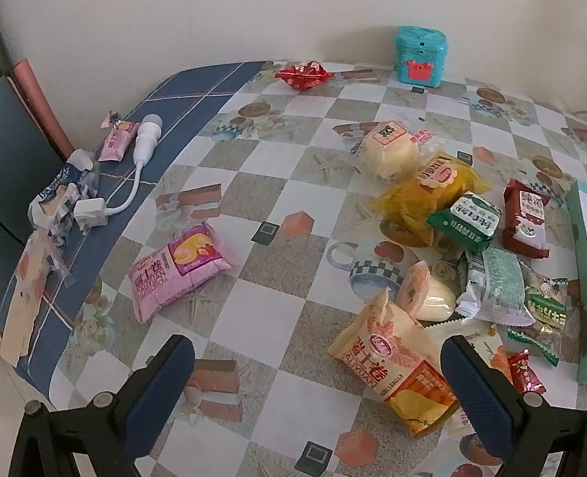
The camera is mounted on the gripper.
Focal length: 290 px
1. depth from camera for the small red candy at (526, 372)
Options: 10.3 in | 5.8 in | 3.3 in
5.8 in
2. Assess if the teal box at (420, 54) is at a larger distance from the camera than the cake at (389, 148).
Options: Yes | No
Yes
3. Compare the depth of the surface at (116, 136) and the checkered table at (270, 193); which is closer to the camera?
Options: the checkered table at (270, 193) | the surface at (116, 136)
the checkered table at (270, 193)
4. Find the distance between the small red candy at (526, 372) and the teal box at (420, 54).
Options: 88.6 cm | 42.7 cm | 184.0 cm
42.7 cm
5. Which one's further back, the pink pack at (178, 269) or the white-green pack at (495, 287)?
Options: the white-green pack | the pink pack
the pink pack
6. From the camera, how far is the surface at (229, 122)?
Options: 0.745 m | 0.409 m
0.409 m
